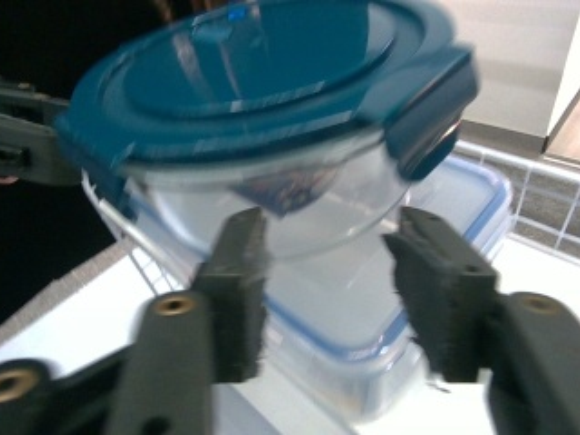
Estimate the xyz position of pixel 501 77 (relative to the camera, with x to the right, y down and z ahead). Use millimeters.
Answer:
(818, -544, 1497)

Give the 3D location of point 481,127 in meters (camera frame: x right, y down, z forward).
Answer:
(0.814, -0.382, 1.652)

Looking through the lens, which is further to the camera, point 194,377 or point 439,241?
point 439,241

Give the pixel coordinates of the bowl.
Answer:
(278,136)

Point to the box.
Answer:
(459, 225)

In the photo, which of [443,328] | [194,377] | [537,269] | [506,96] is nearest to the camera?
[194,377]

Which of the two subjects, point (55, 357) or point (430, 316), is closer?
point (430, 316)

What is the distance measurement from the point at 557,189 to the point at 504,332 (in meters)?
1.672

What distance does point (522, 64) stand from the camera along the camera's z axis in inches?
55.78

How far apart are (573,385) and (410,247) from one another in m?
0.041

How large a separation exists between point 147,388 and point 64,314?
0.557m

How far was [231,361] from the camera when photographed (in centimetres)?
7.2

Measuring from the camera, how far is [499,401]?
0.215ft

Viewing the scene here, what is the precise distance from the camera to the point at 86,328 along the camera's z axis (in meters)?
0.498

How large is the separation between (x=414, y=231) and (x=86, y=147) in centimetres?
11.1

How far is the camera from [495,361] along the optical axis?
67 millimetres

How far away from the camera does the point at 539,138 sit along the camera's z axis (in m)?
1.532

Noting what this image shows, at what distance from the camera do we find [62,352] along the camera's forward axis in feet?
1.564

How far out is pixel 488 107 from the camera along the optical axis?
1610mm
